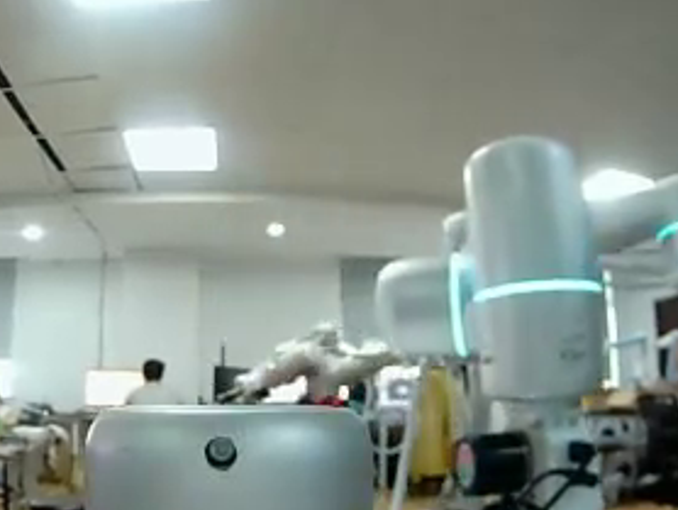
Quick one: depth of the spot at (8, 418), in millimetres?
1979
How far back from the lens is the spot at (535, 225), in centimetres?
34.4
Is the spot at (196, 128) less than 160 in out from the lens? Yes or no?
Yes
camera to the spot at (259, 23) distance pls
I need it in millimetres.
2281
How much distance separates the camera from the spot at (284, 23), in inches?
90.3
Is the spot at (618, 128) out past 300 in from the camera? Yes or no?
No
